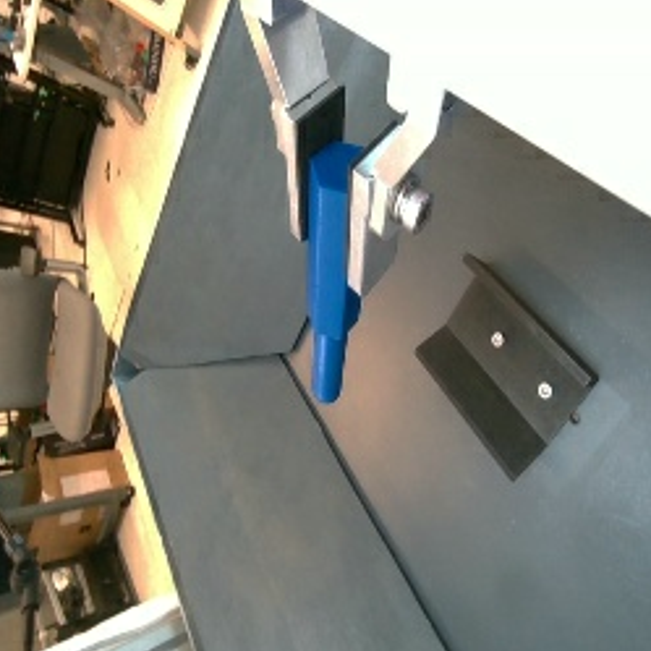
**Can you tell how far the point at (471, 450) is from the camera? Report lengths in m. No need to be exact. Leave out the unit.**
0.39

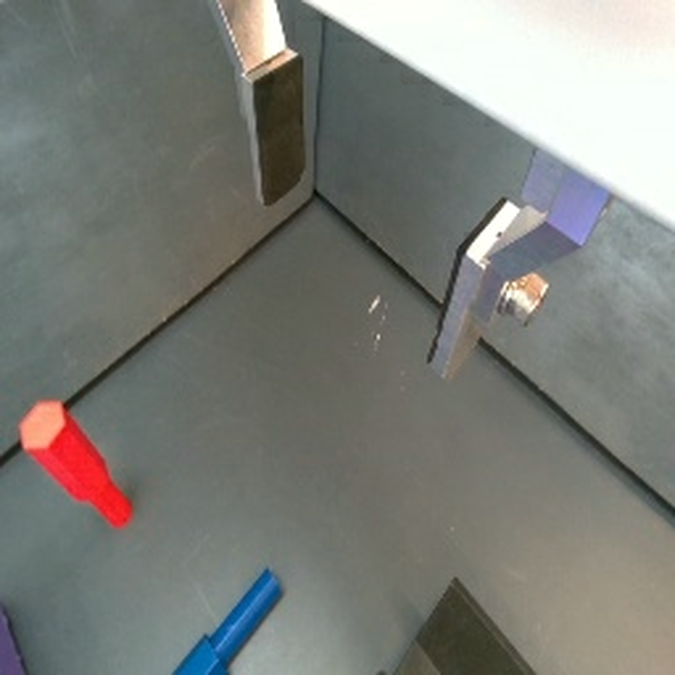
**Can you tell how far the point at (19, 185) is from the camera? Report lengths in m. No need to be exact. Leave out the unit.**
0.30

